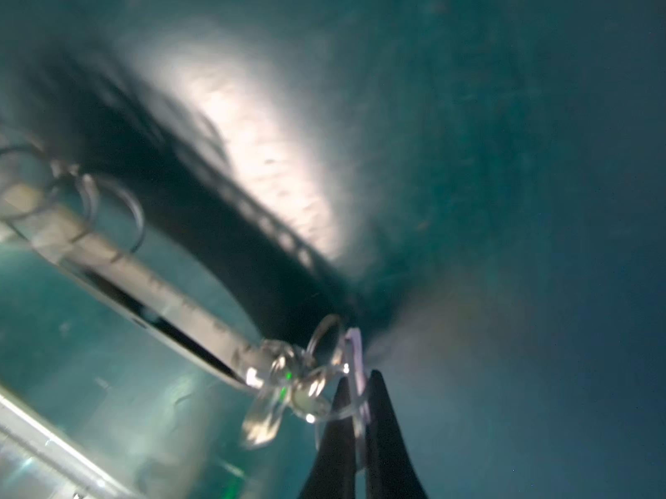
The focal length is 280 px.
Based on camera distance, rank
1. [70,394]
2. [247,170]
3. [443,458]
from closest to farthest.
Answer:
[247,170], [443,458], [70,394]

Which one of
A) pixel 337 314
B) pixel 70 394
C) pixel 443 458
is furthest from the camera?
pixel 70 394

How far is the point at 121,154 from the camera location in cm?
9.5

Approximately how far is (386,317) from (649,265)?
7.2 centimetres

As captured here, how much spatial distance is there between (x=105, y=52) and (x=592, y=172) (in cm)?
12.9

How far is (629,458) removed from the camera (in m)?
0.10

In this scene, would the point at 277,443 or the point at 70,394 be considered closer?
the point at 277,443

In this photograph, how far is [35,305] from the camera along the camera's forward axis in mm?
159

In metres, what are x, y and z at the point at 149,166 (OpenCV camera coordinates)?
(-0.059, -0.026, 0.094)

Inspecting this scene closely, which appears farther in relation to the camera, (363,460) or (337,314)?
(337,314)

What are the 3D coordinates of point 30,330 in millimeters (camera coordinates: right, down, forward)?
(-171, 43, 177)

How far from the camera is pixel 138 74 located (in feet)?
0.26

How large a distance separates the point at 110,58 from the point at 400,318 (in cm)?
11.3

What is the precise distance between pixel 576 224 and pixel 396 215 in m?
0.04

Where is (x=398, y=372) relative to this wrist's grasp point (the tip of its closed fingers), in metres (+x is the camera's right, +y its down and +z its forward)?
(0.020, 0.001, 0.014)

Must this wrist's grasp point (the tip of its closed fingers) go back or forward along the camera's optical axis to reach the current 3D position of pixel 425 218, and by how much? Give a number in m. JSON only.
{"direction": "back", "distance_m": 0.021}

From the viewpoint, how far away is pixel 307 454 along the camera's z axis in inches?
6.37

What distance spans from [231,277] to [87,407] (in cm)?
18.8

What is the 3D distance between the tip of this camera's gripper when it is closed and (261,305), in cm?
4.4

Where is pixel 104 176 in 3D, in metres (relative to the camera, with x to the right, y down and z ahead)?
(-0.079, -0.024, 0.102)

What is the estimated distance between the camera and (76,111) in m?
0.09

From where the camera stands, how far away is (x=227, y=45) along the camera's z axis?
6.8 centimetres

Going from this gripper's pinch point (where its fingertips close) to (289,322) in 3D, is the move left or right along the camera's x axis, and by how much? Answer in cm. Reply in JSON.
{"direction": "left", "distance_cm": 2.3}

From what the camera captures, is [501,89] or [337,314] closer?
[501,89]

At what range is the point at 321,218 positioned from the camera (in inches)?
3.38

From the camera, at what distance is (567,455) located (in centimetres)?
11.0
